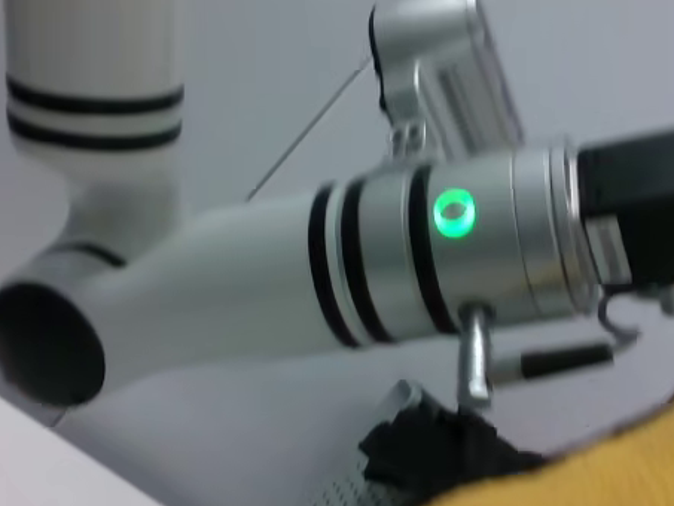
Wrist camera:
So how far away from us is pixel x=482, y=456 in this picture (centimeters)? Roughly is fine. 53 cm.
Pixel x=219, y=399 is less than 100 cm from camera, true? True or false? True.
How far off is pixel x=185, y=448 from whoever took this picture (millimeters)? 730 mm.
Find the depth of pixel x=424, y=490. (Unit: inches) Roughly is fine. 20 in.
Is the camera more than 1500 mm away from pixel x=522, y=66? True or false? False.
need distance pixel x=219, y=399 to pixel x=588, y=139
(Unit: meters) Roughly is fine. 0.37 m.
